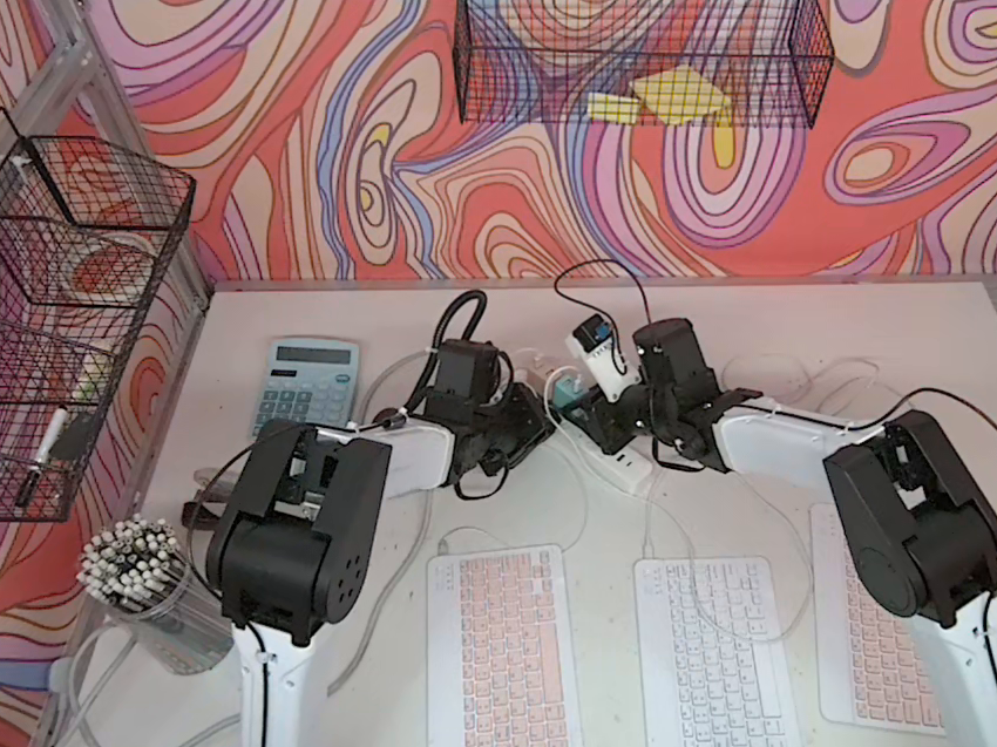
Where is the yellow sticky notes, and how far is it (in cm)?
(678, 95), 92.8 cm
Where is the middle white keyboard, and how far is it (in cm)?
(721, 725), 84.3 cm
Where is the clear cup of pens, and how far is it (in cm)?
(134, 566), 75.2 cm
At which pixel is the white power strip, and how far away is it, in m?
(631, 466), 1.013 m
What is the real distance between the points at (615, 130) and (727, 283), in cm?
30.1
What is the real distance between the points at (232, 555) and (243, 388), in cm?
58.9
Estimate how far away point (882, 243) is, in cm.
123.2
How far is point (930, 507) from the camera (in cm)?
63.6
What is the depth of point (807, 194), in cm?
116.5
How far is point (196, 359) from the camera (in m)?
1.151
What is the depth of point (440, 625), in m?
0.912
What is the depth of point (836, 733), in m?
0.842
